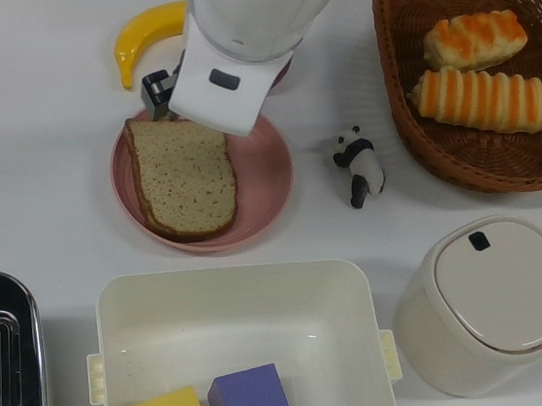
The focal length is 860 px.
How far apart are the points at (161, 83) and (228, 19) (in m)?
0.165
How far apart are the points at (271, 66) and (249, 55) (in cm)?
2.0
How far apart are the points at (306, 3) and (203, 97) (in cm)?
11.9
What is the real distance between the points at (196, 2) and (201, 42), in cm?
2.7
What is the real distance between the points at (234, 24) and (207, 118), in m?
0.077
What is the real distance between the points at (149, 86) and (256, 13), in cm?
20.1
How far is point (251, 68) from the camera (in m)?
0.609
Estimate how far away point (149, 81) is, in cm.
71.8
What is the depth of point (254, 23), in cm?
54.4
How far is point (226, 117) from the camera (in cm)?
61.7
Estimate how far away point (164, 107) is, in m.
0.741
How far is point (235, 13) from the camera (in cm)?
54.4
